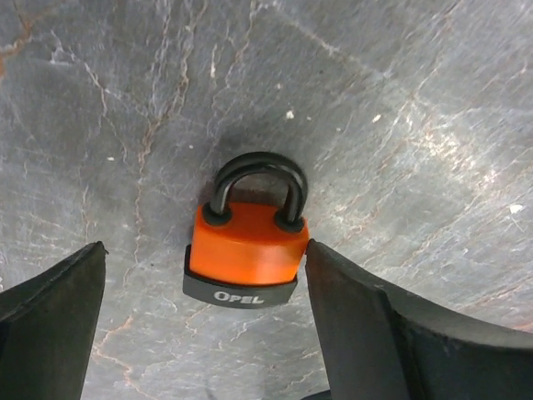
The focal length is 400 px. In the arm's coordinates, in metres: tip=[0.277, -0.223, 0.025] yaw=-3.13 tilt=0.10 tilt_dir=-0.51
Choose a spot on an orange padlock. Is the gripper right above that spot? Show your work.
Orange padlock: at (247, 251)
Where the gripper would land: (205, 246)
Error right in the picture ≈ 0.015 m
Error up in the picture ≈ 0.005 m
Picture right, in the arm's axes = (cos(yaw), sin(yaw)) = (cos(-3.13), sin(-3.13)) = (-1.000, -0.012)
Picture up, in the arm's axes = (-sin(yaw), cos(yaw)) = (0.012, -1.000)
Move = error right × picture right + error up × picture up = 0.015 × (-1.000, -0.012) + 0.005 × (0.012, -1.000) = (-0.015, -0.005) m
New position = tip + move = (0.277, -0.223) + (-0.015, -0.005) = (0.262, -0.228) m
Distance to move = √((-0.015)² + (-0.005)²) = 0.016 m
Lined up (within 0.02 m)? 0.016 < 0.02, so yes
